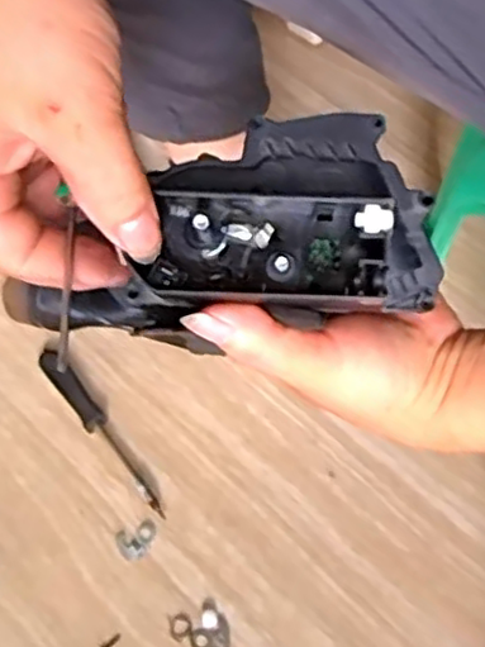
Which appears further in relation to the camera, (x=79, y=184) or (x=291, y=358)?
(x=291, y=358)

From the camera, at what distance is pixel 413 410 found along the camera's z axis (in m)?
0.327

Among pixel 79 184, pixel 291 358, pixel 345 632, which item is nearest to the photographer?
pixel 79 184

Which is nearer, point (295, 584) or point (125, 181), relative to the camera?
point (125, 181)

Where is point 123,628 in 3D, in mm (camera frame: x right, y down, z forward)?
(-86, 222, 587)

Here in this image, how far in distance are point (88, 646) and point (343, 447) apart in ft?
0.783

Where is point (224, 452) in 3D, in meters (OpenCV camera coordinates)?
(-0.014, 0.105, 0.651)

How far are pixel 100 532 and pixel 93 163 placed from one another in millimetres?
426

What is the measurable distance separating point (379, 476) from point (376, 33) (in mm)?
347

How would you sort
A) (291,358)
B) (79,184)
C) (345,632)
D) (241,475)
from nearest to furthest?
(79,184)
(291,358)
(345,632)
(241,475)

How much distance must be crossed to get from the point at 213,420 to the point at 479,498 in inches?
8.41

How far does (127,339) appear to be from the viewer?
685mm

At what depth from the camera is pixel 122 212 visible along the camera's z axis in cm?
26.8

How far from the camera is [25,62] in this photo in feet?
0.804

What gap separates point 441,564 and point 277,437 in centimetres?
15.6

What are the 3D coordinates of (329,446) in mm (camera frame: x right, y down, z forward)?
(70, 98, 633)

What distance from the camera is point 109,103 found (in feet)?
0.829

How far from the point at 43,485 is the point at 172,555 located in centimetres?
11.9

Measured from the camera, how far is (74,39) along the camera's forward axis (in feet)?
0.807

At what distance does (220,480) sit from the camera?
24.52 inches

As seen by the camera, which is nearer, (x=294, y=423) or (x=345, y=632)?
(x=345, y=632)

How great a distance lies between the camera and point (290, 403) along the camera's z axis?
0.654 m

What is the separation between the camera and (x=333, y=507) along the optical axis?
1.977 feet
